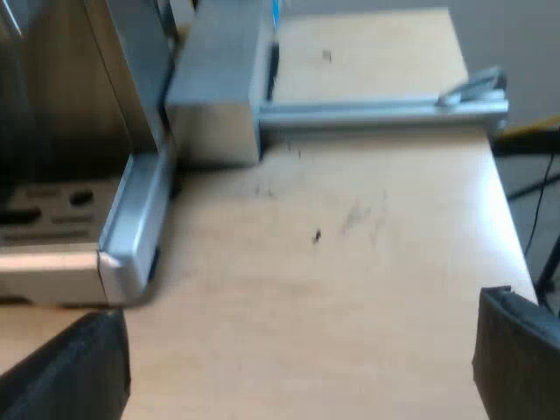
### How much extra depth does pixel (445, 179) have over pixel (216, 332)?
0.092m

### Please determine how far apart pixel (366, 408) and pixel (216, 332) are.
0.123m

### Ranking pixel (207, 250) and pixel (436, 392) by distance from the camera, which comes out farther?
pixel (207, 250)

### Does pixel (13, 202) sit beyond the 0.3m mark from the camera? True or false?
true

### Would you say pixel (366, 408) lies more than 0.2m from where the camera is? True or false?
true

